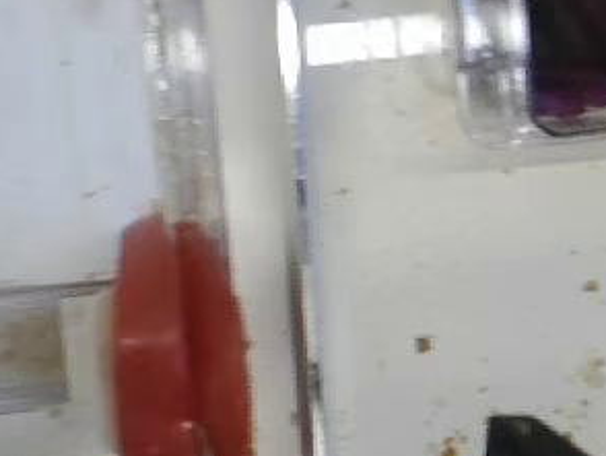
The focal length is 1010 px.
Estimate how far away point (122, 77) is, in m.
0.28
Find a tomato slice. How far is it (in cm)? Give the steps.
Position in the image: (213, 316)
Endpoints: (189, 355), (246, 348)
Size in the image = sqrt((246 - 189)**2 + (355 - 348)**2) = 57 px
Physical size ~ 1.3 cm
Depth = focal length * physical size / size in the image = 1010 * 1.3 / 57 = 23.0 cm
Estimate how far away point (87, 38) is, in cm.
28.1
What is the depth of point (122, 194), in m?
0.28
